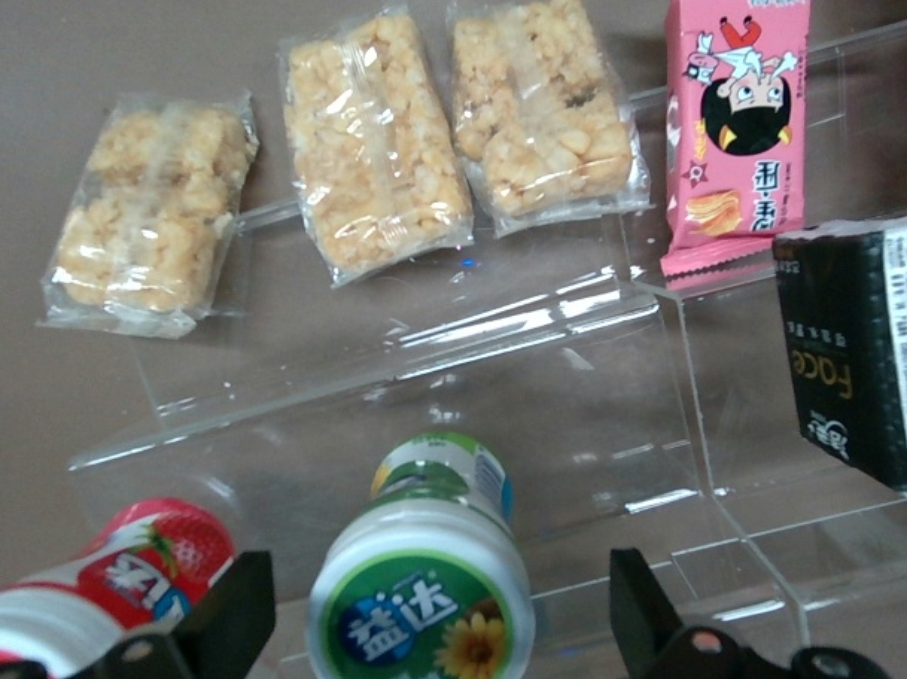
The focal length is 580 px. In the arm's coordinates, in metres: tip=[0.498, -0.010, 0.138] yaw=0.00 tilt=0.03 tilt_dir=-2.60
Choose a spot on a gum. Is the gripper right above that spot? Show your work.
Gum: at (426, 596)
Going straight down, the gripper lands at: (447, 555)
Error right in the picture ≈ -0.002 m
Error up in the picture ≈ 0.001 m
Picture right, in the arm's axes = (cos(yaw), sin(yaw)) = (cos(0.00), sin(0.00)) = (1.000, 0.000)
Picture up, in the arm's axes = (-sin(yaw), cos(yaw)) = (0.000, 1.000)
Move = error right * picture right + error up * picture up = -0.002 * (1.000, 0.000) + 0.001 * (0.000, 1.000) = (-0.002, 0.001) m
Target = tip + move = (0.498, -0.010) + (-0.002, 0.001) = (0.496, -0.009) m
Length of the move = sqrt((-0.002)^2 + 0.001^2) = 0.002 m
Lined up (within 0.02 m)? 0.002 < 0.02, so yes
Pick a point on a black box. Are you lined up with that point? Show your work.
Black box: at (864, 350)
Going straight down, the gripper lands at: (447, 555)
Error right in the picture ≈ 0.115 m
Error up in the picture ≈ 0.052 m
Picture right, in the arm's axes = (cos(yaw), sin(yaw)) = (cos(0.00), sin(0.00)) = (1.000, 0.000)
Picture up, in the arm's axes = (-sin(yaw), cos(yaw)) = (0.000, 1.000)
Move = error right * picture right + error up * picture up = 0.115 * (1.000, 0.000) + 0.052 * (0.000, 1.000) = (0.115, 0.052) m
Target = tip + move = (0.498, -0.010) + (0.115, 0.052) = (0.613, 0.042) m
Length of the move = sqrt(0.115^2 + 0.052^2) = 0.126 m
Lined up (within 0.02 m)? 0.126 >= 0.02, so no
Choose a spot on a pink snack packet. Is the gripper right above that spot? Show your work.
Pink snack packet: at (730, 127)
Going straight down, the gripper lands at: (447, 555)
Error right in the picture ≈ 0.104 m
Error up in the picture ≈ 0.128 m
Picture right, in the arm's axes = (cos(yaw), sin(yaw)) = (cos(0.00), sin(0.00)) = (1.000, 0.000)
Picture up, in the arm's axes = (-sin(yaw), cos(yaw)) = (0.000, 1.000)
Move = error right * picture right + error up * picture up = 0.104 * (1.000, 0.000) + 0.128 * (0.000, 1.000) = (0.104, 0.128) m
Target = tip + move = (0.498, -0.010) + (0.104, 0.128) = (0.602, 0.118) m
Length of the move = sqrt(0.104^2 + 0.128^2) = 0.165 m
Lined up (within 0.02 m)? 0.165 >= 0.02, so no
